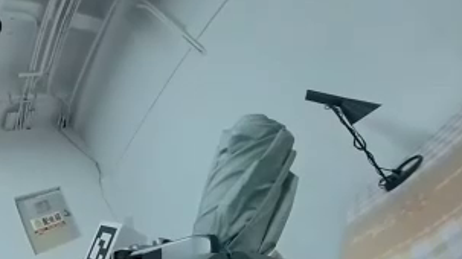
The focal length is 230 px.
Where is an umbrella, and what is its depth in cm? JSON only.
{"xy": [247, 180], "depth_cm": 19.7}
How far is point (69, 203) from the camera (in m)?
1.989
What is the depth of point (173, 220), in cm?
186.9
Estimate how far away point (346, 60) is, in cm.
111.1
